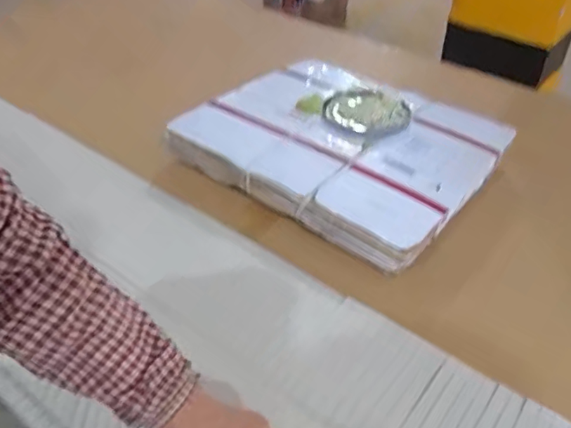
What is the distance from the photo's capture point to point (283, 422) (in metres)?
0.571

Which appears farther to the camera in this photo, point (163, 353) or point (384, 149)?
point (384, 149)

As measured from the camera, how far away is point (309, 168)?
86.7cm

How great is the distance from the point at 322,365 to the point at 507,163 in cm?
62.6

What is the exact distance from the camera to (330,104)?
973 millimetres

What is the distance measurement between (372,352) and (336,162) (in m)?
0.329

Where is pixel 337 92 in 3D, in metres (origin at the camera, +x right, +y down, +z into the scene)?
(0.103, -0.237, 0.999)

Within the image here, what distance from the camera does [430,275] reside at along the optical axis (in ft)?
3.701

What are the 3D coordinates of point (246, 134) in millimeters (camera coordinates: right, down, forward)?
(-67, -143, 935)

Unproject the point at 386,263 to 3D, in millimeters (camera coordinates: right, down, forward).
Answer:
(150, 73, 746)

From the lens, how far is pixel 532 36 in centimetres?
178.7

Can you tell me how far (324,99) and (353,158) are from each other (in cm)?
18.8

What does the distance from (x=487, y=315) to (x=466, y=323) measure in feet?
0.166

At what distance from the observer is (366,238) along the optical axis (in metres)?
0.754

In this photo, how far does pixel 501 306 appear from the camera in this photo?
3.436 feet

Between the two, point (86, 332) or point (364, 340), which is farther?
point (364, 340)

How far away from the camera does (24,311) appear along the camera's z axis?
0.409m

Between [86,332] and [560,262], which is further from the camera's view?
[560,262]

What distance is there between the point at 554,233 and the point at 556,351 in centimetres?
25.0

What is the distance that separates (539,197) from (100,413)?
841 millimetres

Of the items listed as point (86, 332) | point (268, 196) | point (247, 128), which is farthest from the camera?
point (247, 128)

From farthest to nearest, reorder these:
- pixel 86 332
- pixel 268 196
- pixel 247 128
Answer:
pixel 247 128, pixel 268 196, pixel 86 332

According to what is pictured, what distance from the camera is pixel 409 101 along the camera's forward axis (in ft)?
3.182
